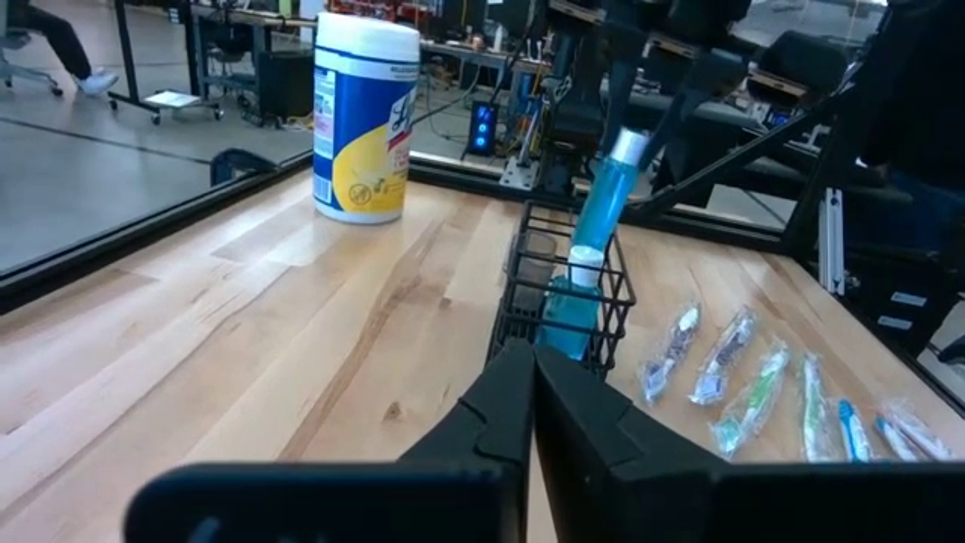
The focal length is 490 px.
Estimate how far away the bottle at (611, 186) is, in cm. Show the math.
Physical size ≈ 8.5 cm
Edges: (586, 245), (636, 132)
Size in pixels = sqrt((636 - 586)^2 + (245 - 132)^2) = 124 px
Depth = focal length * physical size / size in pixels = 490 * 8.5 / 124 = 33.6 cm
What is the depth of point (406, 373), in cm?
41.2
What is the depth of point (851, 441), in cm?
41.0
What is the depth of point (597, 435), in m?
0.066
